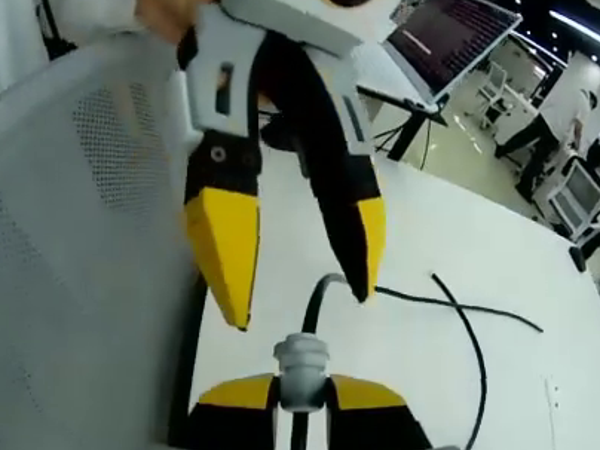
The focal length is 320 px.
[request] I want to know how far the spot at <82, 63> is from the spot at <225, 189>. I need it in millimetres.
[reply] Approximately 165 millimetres
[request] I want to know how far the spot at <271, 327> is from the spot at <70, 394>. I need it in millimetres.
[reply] Approximately 209 millimetres
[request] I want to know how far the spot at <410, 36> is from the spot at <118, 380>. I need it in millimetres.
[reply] Approximately 796 millimetres
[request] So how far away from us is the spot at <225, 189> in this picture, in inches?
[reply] Approximately 4.3 inches
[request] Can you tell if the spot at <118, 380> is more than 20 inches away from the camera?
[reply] No
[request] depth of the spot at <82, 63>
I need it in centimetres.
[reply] Approximately 15.5 centimetres
